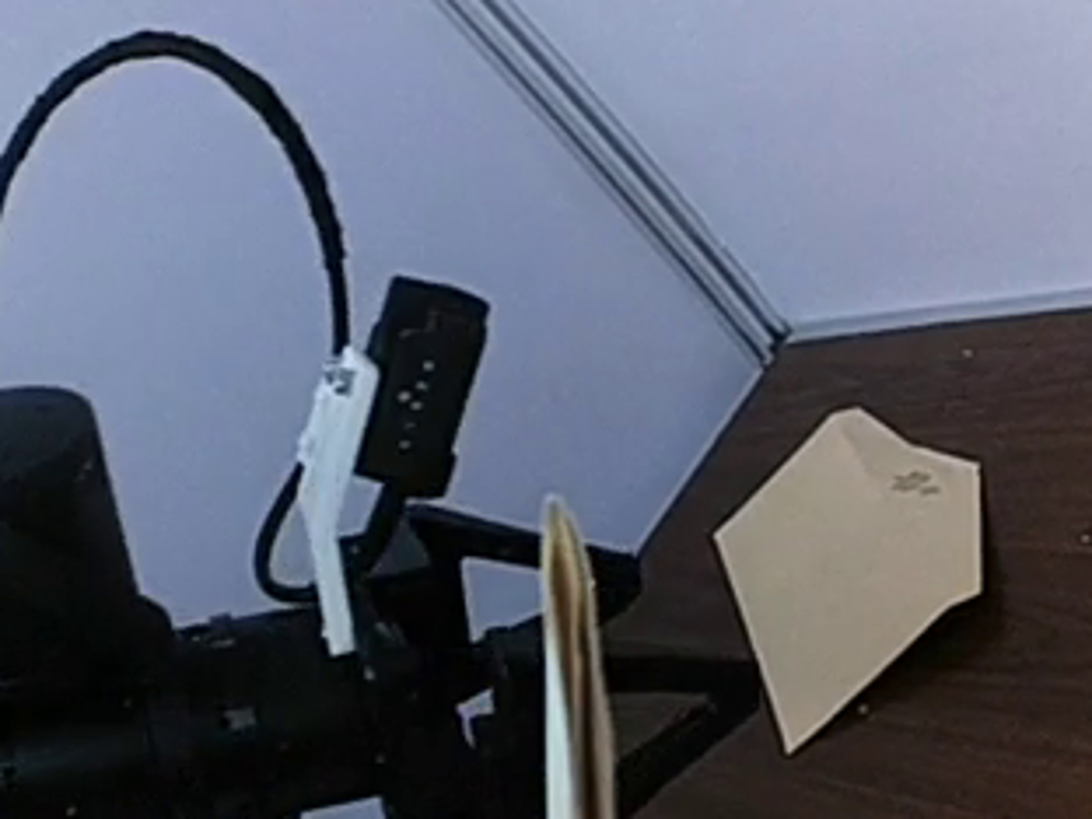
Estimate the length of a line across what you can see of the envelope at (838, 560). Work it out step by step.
Real size ≈ 15.5 cm
Edges: (749, 638), (956, 460)
Size in the image = sqrt((956 - 749)^2 + (638 - 460)^2) = 273 px
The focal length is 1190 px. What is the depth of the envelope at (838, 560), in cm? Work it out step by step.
Distance from the camera = focal length * real size / size in the image = 1190 * 15.5 / 273 = 67.6 cm
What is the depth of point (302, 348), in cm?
76.4
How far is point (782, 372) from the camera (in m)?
0.860
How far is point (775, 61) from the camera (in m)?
0.701
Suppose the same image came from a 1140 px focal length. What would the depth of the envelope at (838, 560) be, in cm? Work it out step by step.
Distance from the camera = focal length * real size / size in the image = 1140 * 15.5 / 273 = 64.7 cm
